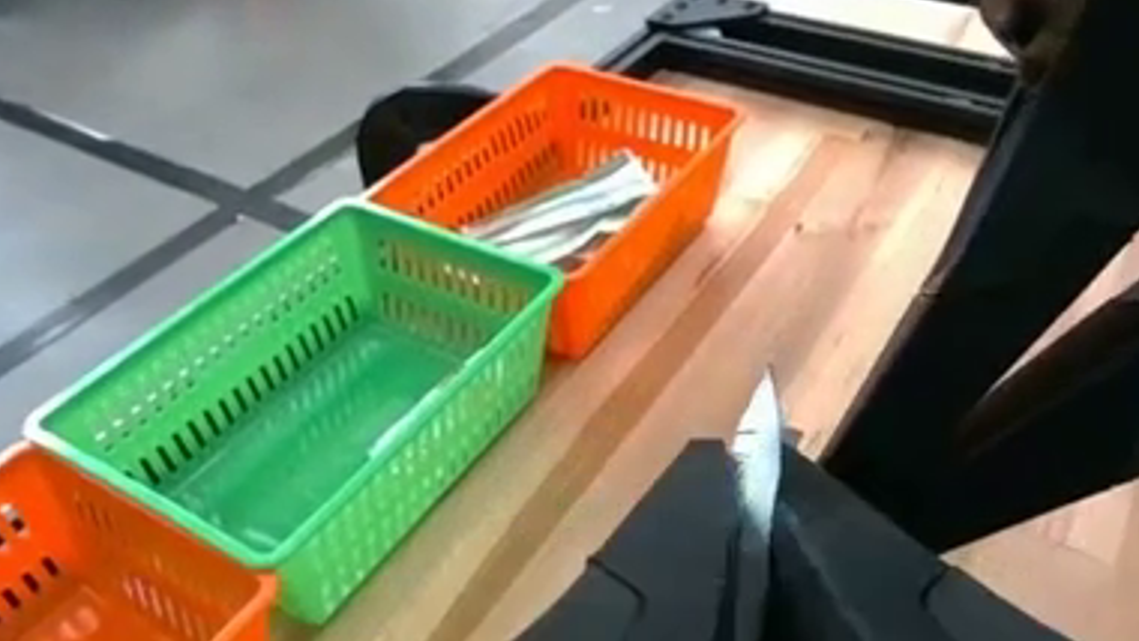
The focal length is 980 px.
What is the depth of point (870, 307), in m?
0.44
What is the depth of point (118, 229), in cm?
198.9
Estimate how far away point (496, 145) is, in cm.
46.9
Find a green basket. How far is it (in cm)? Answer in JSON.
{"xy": [304, 408], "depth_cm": 38.5}
